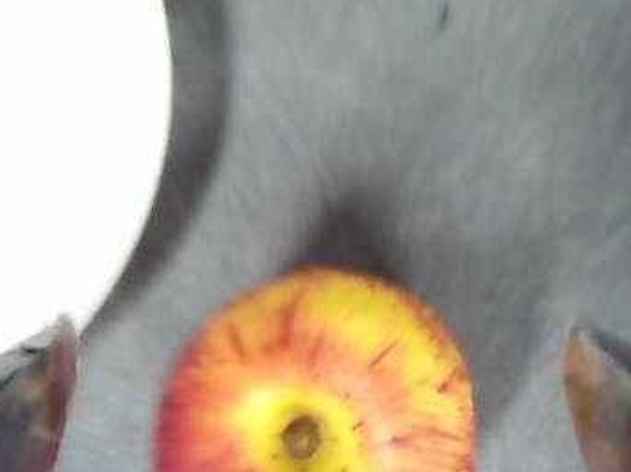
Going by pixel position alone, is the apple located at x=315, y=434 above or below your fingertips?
below

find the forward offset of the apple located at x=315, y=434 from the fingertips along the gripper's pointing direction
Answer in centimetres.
1.4 cm

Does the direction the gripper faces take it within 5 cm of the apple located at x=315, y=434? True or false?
true

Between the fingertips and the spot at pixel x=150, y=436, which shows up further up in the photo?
the fingertips

